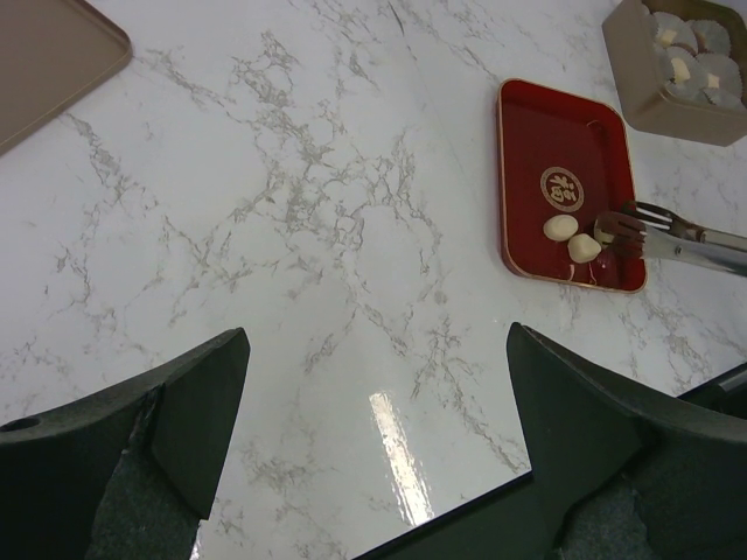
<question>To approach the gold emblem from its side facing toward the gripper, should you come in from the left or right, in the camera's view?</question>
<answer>left</answer>
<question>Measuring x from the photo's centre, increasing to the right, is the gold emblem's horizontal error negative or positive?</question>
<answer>positive</answer>
